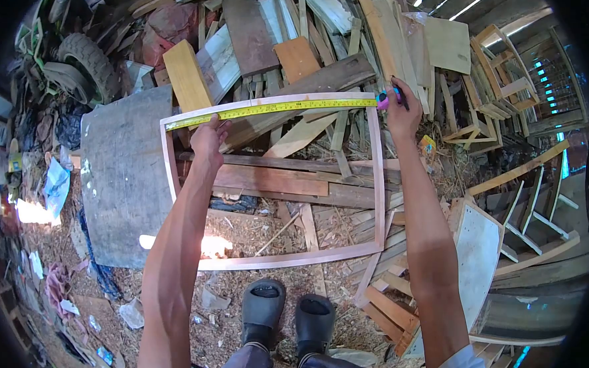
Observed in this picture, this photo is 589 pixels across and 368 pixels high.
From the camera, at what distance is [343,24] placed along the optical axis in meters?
0.443

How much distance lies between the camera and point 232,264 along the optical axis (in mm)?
465

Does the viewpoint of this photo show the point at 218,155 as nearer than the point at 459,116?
Yes

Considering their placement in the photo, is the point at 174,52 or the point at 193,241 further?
the point at 174,52

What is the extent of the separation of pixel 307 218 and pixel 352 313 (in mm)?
323

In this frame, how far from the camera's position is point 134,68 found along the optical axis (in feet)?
1.404

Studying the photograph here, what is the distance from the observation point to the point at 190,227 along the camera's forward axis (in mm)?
249

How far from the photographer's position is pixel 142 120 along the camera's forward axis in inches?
16.26

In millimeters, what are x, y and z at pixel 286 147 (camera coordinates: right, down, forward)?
(-19, -93, 512)

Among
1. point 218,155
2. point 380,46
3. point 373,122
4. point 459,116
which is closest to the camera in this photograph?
point 218,155

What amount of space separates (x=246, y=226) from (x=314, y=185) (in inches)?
7.78

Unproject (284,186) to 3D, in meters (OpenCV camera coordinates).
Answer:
(-0.025, 0.006, 0.503)

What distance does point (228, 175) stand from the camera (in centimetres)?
48.9

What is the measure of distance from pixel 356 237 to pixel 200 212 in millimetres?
421

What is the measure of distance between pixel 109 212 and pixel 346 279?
712 millimetres

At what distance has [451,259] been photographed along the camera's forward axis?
0.652 feet

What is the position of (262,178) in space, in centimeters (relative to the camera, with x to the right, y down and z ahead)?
(-7.9, -1.2, 49.8)

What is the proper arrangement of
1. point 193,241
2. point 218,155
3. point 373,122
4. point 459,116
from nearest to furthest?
point 193,241 < point 218,155 < point 373,122 < point 459,116

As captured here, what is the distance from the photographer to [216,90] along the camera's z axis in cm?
48.5

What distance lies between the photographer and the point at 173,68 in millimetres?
396

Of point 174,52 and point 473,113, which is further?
point 473,113

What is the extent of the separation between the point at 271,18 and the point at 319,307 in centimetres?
81.6

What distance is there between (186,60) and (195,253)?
0.461 m
